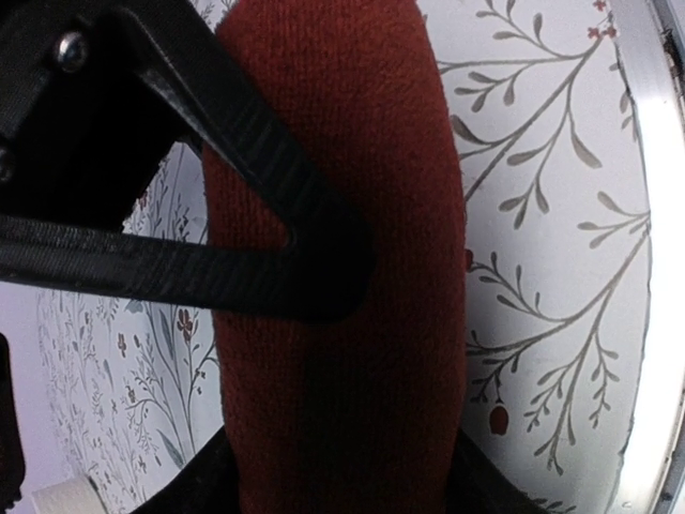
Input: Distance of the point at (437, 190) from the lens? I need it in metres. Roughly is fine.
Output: about 0.06 metres
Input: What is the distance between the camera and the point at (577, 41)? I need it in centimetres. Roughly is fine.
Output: about 7 centimetres
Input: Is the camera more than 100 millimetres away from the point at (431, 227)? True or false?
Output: false
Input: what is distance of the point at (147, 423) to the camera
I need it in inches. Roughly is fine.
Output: about 8 inches
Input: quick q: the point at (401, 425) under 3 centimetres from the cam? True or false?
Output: false
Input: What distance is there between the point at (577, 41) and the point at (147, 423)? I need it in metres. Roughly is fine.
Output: about 0.29 metres
